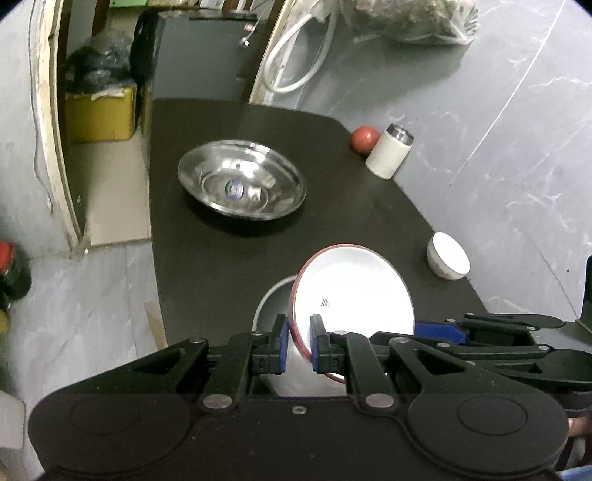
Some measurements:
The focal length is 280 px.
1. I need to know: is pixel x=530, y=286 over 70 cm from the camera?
no
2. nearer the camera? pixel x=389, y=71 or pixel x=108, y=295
pixel x=389, y=71
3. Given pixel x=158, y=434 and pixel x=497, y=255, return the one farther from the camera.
pixel x=497, y=255
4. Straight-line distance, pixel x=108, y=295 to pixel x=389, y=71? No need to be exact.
119 cm
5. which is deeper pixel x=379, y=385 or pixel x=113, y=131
pixel x=113, y=131
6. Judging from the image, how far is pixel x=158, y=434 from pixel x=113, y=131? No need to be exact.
193 cm
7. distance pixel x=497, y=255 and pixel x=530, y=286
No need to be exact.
8 cm
